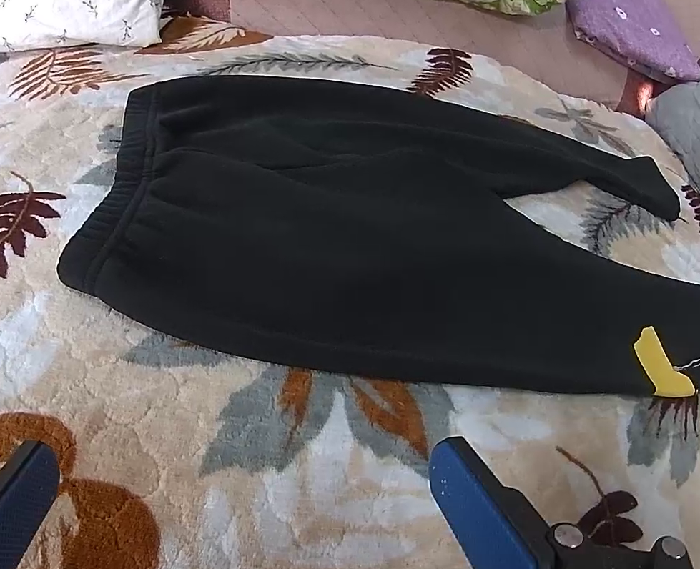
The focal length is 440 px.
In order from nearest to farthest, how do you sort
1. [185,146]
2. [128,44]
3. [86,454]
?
[86,454] < [185,146] < [128,44]

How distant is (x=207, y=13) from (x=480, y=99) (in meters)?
0.374

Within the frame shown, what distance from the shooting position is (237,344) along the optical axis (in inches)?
7.83

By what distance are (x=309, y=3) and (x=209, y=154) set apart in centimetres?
37.9

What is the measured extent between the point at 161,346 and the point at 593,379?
24.2 cm

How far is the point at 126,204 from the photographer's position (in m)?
0.230

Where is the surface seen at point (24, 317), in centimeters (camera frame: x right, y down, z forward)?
(-16.5, 1.5, 18.1)

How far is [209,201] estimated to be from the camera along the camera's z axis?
9.57 inches

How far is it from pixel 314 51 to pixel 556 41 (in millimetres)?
372

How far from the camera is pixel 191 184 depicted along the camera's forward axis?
0.249 metres

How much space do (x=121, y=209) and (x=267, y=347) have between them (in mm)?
119

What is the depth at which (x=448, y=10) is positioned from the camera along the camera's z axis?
0.515m

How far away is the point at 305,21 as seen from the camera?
0.522m

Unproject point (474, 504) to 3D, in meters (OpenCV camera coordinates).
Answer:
(0.031, 0.049, 0.091)

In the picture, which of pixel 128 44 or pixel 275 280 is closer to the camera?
pixel 275 280

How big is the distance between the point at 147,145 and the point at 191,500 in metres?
0.228

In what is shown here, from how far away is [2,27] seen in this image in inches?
13.24

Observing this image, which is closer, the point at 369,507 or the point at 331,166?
the point at 369,507

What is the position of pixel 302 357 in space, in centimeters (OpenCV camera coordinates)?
(-2.2, 3.4, 20.4)

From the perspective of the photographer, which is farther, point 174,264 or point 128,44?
point 128,44

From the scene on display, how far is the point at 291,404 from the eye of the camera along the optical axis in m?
0.189

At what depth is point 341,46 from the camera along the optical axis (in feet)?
1.688

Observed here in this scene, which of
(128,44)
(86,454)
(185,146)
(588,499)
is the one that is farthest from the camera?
(128,44)
